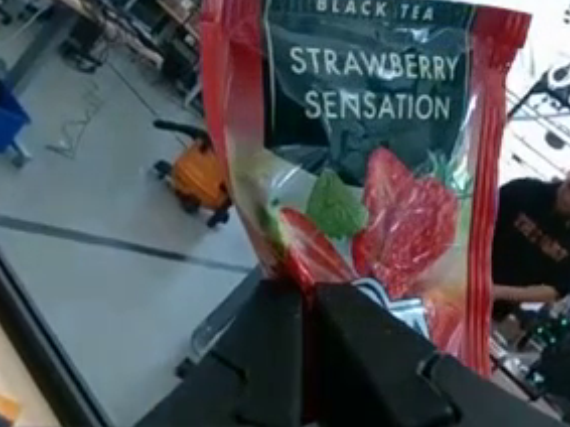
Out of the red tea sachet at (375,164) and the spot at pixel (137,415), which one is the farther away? the spot at pixel (137,415)
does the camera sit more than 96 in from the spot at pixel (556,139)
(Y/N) Y
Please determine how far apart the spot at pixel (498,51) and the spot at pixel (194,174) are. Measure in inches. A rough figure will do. approx. 155 in
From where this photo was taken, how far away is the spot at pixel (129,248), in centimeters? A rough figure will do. approx. 295 cm
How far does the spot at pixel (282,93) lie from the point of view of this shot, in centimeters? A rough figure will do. approx. 10 cm
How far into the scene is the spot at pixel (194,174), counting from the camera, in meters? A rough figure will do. approx. 3.99 m
